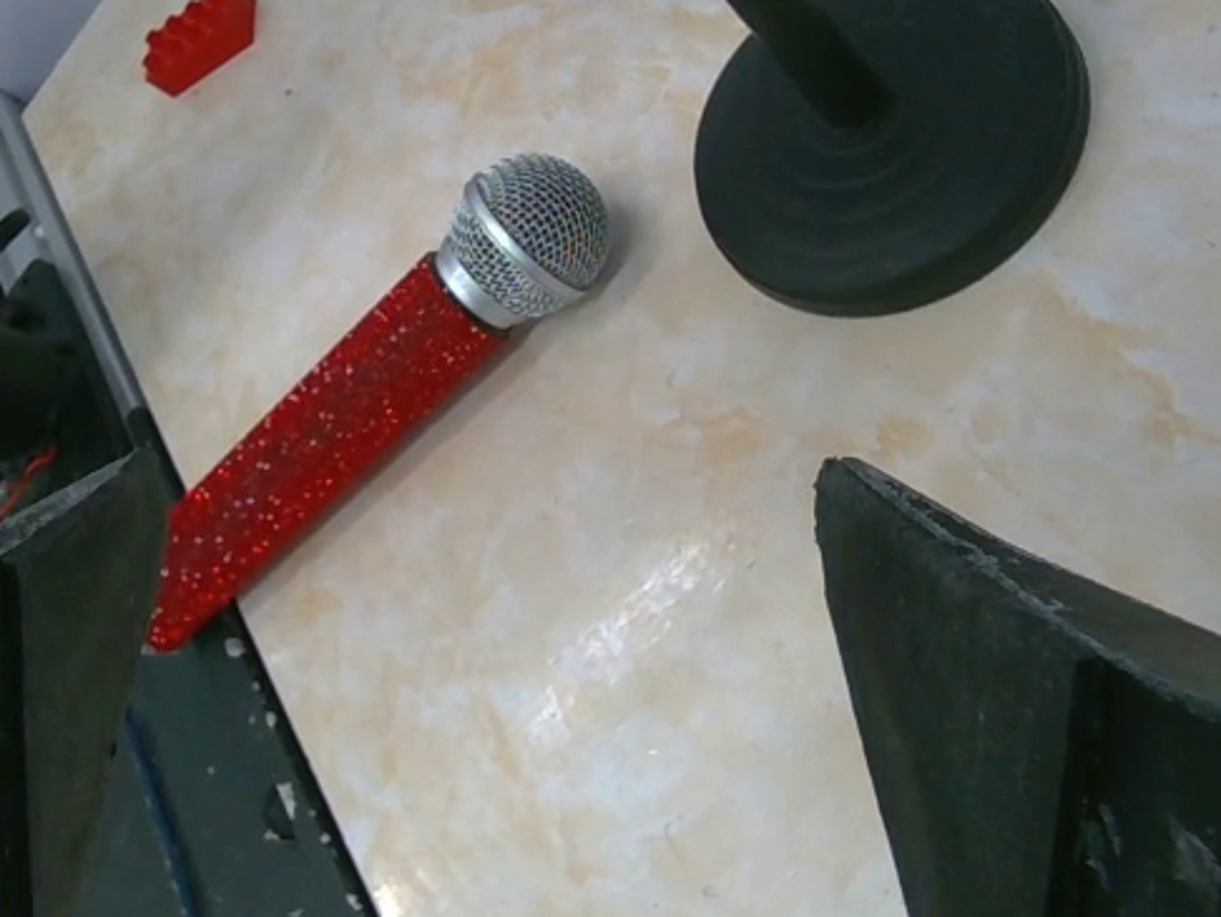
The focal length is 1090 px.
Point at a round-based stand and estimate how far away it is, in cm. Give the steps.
Location: (860, 217)
Opposite edges: (733, 266), (1053, 6)
Apparent span = sqrt((1053 - 733)^2 + (266 - 6)^2) = 412 px
Actual span ≈ 10.7 cm
Distance = focal length * actual span / apparent span = 1090 * 10.7 / 412 = 28.3 cm
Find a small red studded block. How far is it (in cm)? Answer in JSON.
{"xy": [202, 33], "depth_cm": 55.0}
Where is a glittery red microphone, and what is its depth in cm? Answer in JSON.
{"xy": [513, 267], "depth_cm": 32.8}
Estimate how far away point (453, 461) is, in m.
0.37
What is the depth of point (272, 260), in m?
0.48
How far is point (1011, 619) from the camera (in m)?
0.09
